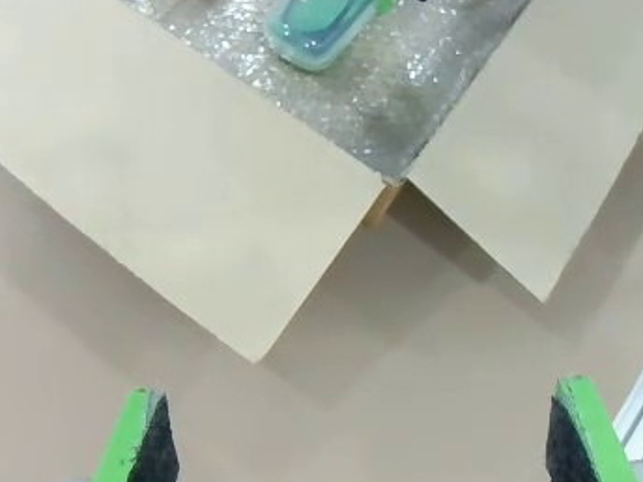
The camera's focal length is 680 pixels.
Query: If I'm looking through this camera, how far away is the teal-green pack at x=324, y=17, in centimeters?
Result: Maybe 47.8 cm.
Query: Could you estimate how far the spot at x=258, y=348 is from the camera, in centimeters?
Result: Maybe 38.6 cm.
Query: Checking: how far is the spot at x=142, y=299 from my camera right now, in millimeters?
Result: 462 mm or so.
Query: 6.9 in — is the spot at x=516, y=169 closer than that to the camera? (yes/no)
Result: no
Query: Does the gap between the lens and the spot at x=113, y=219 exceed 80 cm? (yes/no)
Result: no
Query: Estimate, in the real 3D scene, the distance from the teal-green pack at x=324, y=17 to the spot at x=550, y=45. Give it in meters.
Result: roughly 0.166 m
